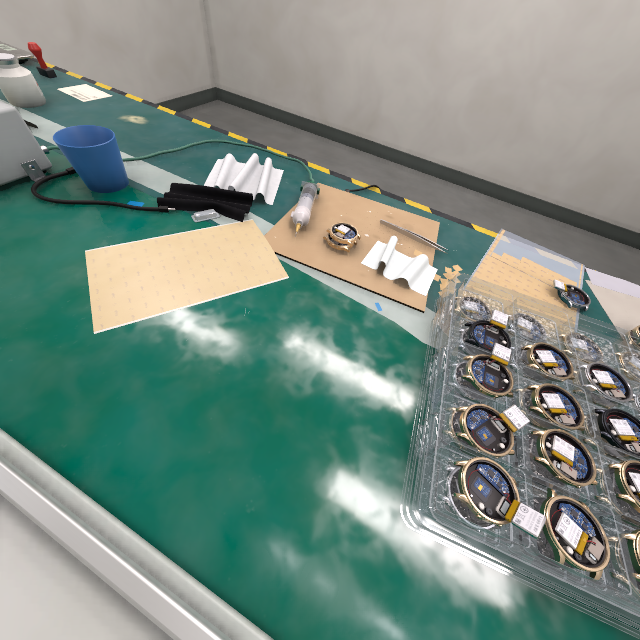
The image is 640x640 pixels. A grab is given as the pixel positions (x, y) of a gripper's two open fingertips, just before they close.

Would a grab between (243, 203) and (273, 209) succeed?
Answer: No

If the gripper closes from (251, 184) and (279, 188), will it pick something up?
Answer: Yes

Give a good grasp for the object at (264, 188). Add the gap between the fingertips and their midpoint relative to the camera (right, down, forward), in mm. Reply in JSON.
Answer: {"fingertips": [[255, 181], [275, 183]], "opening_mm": 37, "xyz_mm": [-101, -257, 509]}

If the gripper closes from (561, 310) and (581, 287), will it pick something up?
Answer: Yes

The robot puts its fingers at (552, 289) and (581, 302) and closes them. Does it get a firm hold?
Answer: No

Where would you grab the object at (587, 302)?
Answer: [[542, 284], [592, 308]]

